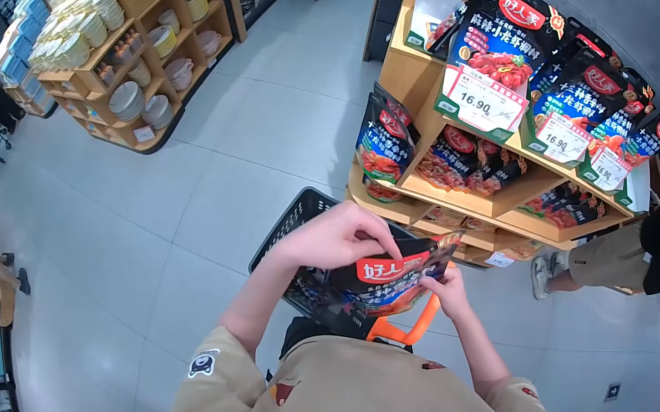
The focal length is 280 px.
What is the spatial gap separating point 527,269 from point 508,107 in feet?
5.215

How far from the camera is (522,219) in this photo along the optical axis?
0.849 meters

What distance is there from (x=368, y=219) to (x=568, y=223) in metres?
0.955

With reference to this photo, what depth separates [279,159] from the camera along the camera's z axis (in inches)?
66.22

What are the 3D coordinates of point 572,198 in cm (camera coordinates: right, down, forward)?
(77.6, -2.8, 65.0)

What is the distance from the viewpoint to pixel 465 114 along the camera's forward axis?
0.465 m

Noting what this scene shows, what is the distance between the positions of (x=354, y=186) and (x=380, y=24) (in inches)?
54.00

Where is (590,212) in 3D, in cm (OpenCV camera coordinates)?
(87.3, 1.6, 63.2)

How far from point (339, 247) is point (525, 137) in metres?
0.496

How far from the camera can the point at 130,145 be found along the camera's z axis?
1.566 metres

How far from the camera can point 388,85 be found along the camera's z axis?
2.318 ft

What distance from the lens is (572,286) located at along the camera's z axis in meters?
1.234

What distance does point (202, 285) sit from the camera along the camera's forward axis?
1.390 metres

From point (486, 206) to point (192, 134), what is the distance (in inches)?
70.91

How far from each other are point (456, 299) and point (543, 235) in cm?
76.4

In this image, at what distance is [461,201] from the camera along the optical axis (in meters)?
0.846

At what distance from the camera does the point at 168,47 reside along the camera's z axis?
4.370ft

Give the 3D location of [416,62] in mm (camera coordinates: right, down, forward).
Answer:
(208, -359, 607)
